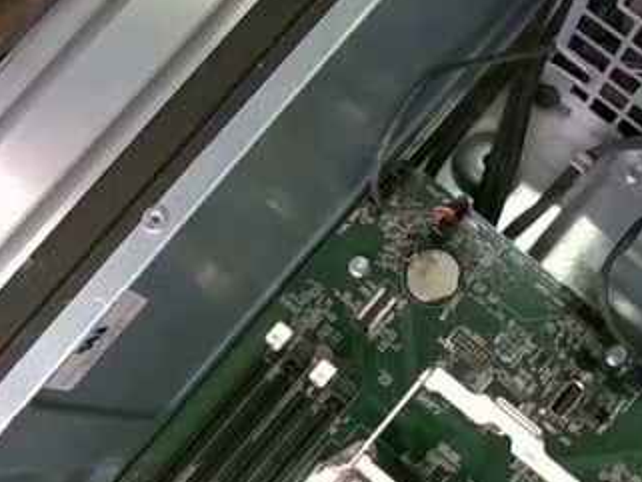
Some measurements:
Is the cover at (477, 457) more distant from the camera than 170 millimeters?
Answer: yes
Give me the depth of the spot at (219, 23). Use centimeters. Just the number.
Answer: 34.8
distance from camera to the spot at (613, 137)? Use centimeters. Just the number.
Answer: 31.6
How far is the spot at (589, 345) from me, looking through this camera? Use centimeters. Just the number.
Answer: 28.8
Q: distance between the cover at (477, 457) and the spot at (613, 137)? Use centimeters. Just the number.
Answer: 13.8
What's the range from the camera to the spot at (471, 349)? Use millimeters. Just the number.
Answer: 291
